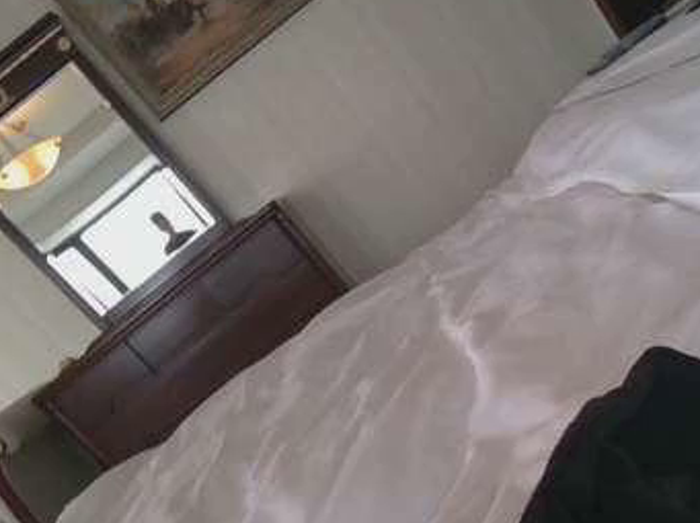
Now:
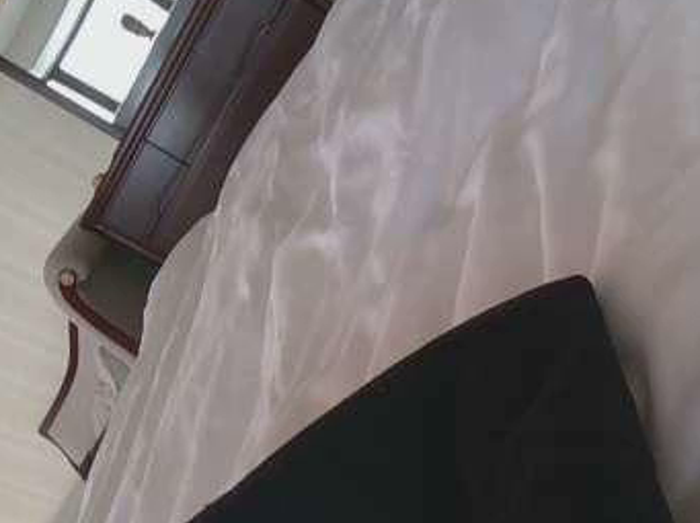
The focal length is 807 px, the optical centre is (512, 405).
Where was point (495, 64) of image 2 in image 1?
[388, 521]
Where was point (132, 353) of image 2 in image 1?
out of view
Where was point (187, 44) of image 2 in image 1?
[195, 274]
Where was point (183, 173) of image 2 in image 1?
[150, 380]
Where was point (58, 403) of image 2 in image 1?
out of view
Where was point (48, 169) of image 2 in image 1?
[23, 336]
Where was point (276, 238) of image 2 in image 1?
out of view
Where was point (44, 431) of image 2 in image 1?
out of view
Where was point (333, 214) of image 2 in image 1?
out of view
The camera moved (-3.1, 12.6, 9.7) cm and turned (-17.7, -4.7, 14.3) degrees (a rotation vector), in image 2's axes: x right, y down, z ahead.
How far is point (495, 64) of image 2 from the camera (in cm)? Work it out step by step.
In image 1: (388, 521)
Lens distortion: small
Corrected for the turn = (388, 521) rotated by (17.7, 4.7, -14.3) degrees = (456, 291)
Shift in y = 291 - 64 = 227 px
Pixels from centre = 291 - 405 = -114 px
Depth = (focal length * move down - pixels from centre * move ahead) / shift = (807 * 12.6 - (-114) * 9.7) / 227 = (10168.2 - (-1105.8)) / 227 = 11274 / 227 = 49.7 cm
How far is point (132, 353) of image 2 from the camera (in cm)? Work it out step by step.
In image 1: out of view, so can't triangulate
Depth by eye ≈ 287.3 cm
